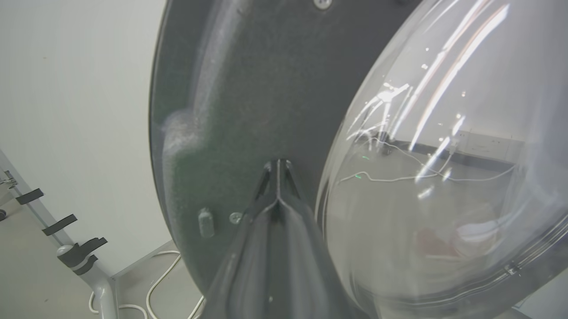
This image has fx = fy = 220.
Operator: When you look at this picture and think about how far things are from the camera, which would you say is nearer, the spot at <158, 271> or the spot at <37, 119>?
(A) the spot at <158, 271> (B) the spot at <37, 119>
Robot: B
